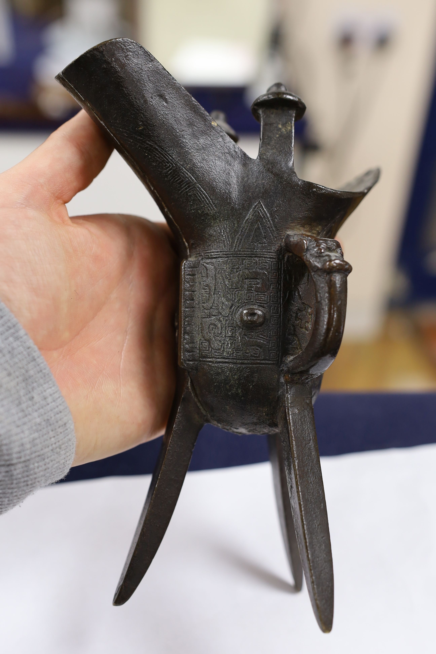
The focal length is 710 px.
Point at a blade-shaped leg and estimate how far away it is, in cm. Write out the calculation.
Pixel: (308, 500)
Opposite edges: (293, 386), (326, 631)
Apparent size = √((326 - 293)² + (631 - 386)²) = 247 px
True size ≈ 9.0 cm
Depth = focal length × true size / apparent size = 710 × 9.0 / 247 = 25.9 cm
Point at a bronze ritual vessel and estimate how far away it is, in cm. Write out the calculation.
Pixel: (236, 290)
Opposite edges: (135, 43), (323, 629)
Apparent size = √((323 - 135)² + (629 - 43)²) = 615 px
True size ≈ 23.1 cm
Depth = focal length × true size / apparent size = 710 × 23.1 / 615 = 26.7 cm
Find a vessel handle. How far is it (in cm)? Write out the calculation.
Pixel: (325, 301)
Opposite edges: (318, 375), (321, 238)
Apparent size = √((321 - 318)² + (375 - 238)²) = 137 px
True size ≈ 4.7 cm
Depth = focal length × true size / apparent size = 710 × 4.7 / 137 = 24.4 cm
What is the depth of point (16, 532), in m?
0.342
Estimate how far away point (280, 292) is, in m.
0.264
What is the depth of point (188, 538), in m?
0.348
